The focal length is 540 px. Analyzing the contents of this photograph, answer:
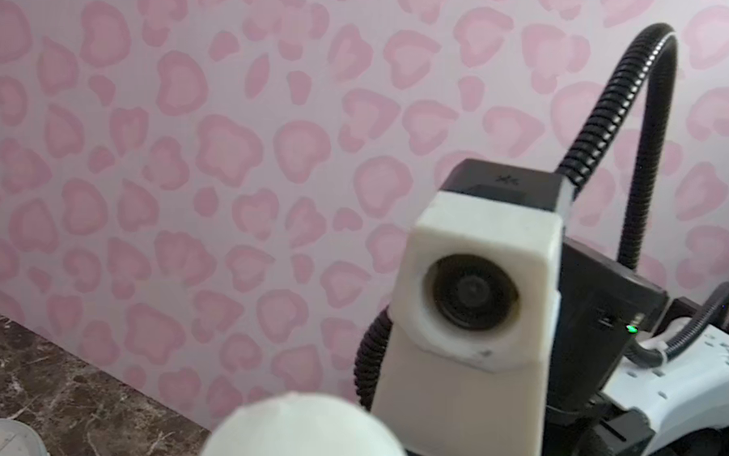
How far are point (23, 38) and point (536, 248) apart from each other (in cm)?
74.2

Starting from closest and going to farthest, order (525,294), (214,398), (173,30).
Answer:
(525,294)
(173,30)
(214,398)

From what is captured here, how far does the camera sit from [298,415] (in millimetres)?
63

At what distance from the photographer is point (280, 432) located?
6.1cm

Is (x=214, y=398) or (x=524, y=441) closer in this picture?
(x=524, y=441)

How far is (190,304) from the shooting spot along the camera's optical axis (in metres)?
0.717

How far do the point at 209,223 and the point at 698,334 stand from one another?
536 millimetres

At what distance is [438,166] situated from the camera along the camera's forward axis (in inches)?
27.14

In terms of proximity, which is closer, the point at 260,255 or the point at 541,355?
the point at 541,355

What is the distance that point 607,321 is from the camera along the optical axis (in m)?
0.209

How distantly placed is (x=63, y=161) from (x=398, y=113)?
437mm

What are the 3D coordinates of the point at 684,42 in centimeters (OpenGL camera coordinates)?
(34.3, 18.6, -66.6)

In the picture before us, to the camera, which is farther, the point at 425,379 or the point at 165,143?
the point at 165,143

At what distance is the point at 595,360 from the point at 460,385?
88 mm

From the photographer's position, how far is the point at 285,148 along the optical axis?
685mm

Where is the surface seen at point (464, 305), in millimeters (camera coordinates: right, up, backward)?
(24, -18, -138)

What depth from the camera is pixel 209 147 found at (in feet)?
2.242

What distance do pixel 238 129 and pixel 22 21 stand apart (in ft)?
0.973

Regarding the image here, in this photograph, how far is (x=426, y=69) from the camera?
2.204 ft

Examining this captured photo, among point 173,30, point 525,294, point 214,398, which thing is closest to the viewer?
point 525,294

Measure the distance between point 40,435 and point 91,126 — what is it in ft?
1.186

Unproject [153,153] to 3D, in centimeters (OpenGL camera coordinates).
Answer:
(-27.5, 8.9, -68.3)

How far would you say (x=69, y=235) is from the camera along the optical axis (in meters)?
0.699
